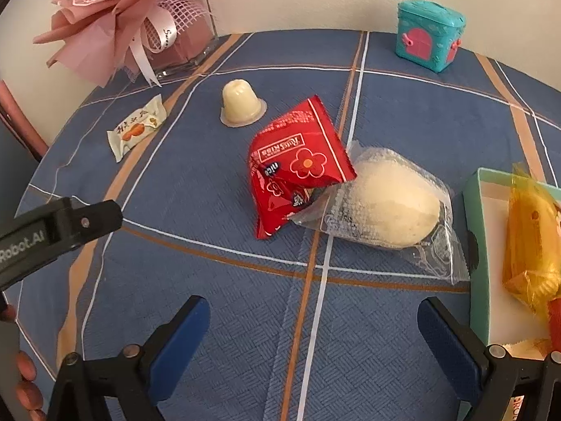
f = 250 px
Prompt: Point to a teal toy chest. Don't guess: give skip if it isn't shown.
Response: (428, 35)

Prompt: Point to a jelly cup, then give the depth in millimeters. Don't guess: give skip if it isn't shown.
Response: (241, 102), 209mm

Prompt: Find a green-rimmed tray and give the pixel. Don't guess: give skip if it isn't shown.
Response: (477, 246)

Prompt: Locate a pale green candy packet and estimate the distance from the camera (millimeters). Don't guess: give skip if it isn't shown.
Response: (136, 126), 225mm

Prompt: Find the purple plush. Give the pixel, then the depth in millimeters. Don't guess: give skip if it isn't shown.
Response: skip

